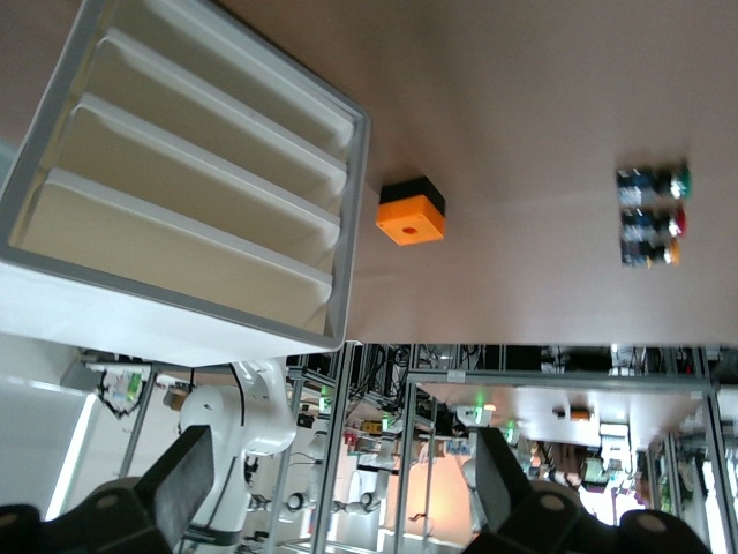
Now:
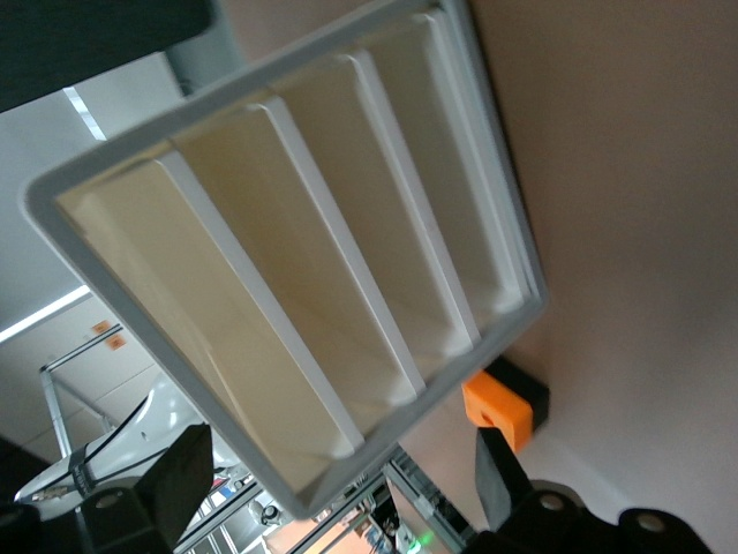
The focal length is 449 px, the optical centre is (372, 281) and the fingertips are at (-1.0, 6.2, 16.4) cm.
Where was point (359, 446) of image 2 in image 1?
[332, 281]
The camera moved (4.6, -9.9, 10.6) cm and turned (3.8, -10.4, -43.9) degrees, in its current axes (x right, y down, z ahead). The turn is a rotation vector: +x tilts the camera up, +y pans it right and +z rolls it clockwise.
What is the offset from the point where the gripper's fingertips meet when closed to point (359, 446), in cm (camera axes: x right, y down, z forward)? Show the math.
Same point in image 1: (332, 281)
Lens distortion: small
Without the rotation = (332, 281) rotated by (-3.8, 10.4, 43.9) degrees = (406, 310)
Shift in y = 310 - 446 = -136 px
Pixels from centre = 310 - 281 = 29 px
Depth = (focal length * move down - pixels from centre * move ahead) / shift = (449 * (-9.9) - 29 * 10.6) / (-136) = (-4445.1 - 307.4) / (-136) = -4752.5 / (-136) = 34.9 cm
Right of the camera = (x - centre x) * depth / focal length = (359 - 372) * 34.9 / 449 = -1.0 cm
Down from the camera = (y - centre y) * depth / focal length = (446 - 281) * 34.9 / 449 = 12.8 cm
From the fingertips = (right, down, depth) - fingertips = (-1.0, 12.8, 34.9) - (-1.0, 6.2, 16.4) = (0.0, 6.6, 18.5) cm
Between the fingers? no
